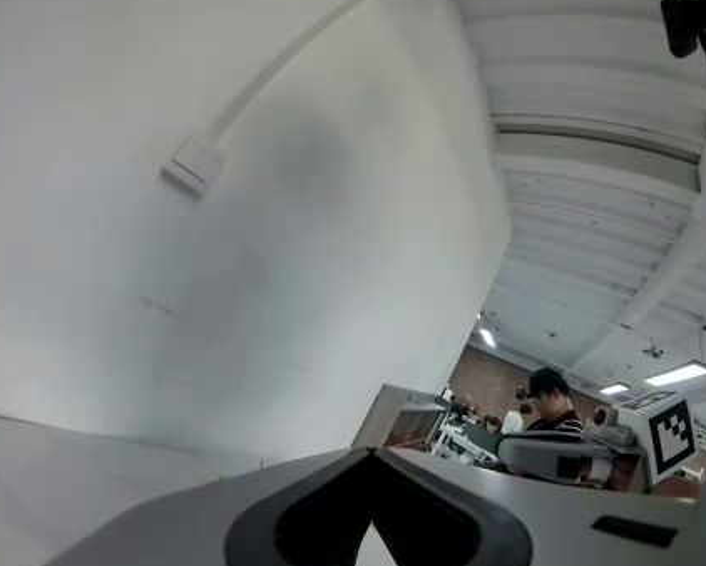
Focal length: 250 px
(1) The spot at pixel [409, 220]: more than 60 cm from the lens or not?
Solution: yes
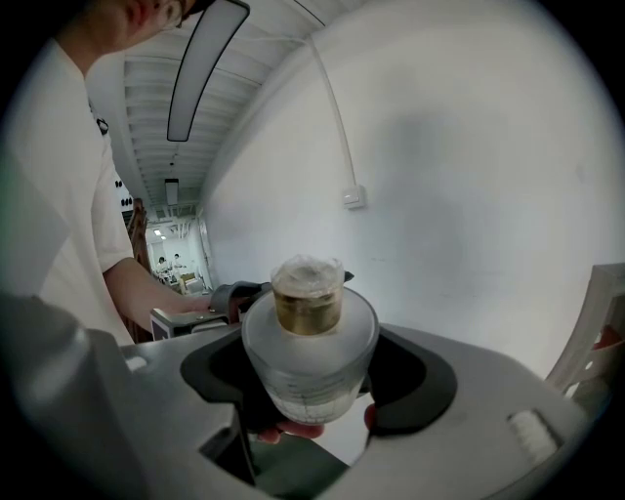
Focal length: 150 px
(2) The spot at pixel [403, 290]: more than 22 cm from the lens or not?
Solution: yes
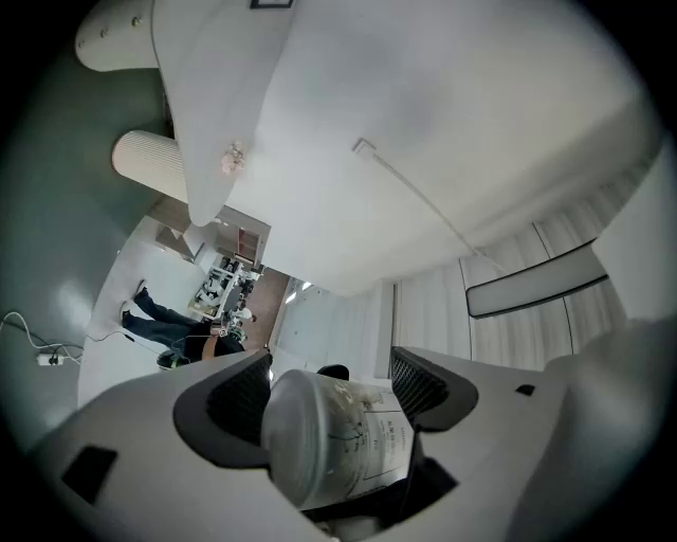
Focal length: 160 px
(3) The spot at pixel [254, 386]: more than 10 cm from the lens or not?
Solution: no
